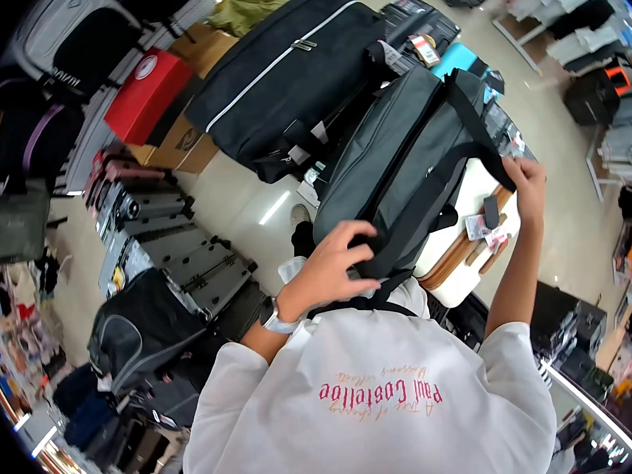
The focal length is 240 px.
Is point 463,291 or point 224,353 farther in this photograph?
point 463,291

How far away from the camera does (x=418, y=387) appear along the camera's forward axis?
0.677 ft

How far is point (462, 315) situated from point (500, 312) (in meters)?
0.63

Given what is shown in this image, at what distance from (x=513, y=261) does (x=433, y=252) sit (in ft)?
1.14

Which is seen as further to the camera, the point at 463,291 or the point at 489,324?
the point at 463,291

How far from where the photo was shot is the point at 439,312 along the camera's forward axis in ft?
3.05

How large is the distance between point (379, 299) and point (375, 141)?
11.02 inches

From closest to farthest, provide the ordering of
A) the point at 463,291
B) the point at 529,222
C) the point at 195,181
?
1. the point at 529,222
2. the point at 463,291
3. the point at 195,181

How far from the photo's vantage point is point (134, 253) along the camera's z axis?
0.73 meters

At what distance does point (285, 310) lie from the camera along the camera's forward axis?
1.143 feet

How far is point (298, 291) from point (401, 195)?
22.8cm

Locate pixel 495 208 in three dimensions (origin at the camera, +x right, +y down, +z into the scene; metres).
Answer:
(0.534, -0.083, 0.581)

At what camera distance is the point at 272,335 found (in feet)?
1.19

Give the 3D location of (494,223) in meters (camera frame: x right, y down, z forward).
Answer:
(0.525, -0.038, 0.580)

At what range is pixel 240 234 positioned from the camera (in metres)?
1.37

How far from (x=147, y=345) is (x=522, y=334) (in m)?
0.80

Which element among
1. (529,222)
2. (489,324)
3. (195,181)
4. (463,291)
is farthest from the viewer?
(195,181)

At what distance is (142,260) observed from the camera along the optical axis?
2.400 feet

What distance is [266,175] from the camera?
621mm

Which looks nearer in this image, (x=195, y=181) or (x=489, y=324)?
(x=489, y=324)

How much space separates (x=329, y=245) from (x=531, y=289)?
350 millimetres

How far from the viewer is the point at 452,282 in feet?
2.07

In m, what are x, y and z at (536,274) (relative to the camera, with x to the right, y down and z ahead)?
(0.356, 0.066, 0.271)
